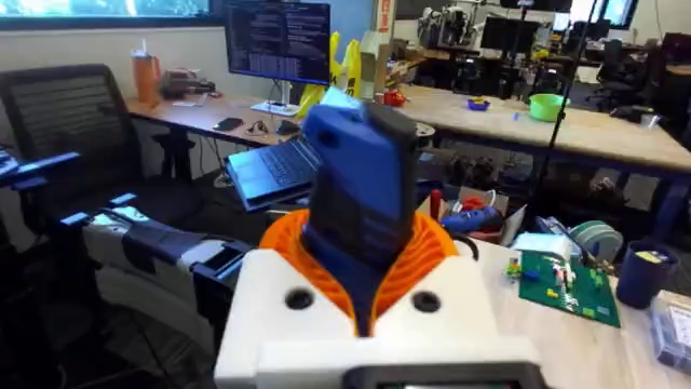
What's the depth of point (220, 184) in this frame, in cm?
Point (220, 184) sits about 304.8cm away.
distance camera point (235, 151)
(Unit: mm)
It's roughly 3126mm from the lens.
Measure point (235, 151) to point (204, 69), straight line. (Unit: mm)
About 675mm apart.
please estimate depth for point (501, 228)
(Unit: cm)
Somewhere near 107.9cm.
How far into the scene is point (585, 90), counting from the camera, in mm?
Approximately 6661mm.
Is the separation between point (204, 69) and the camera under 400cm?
Yes
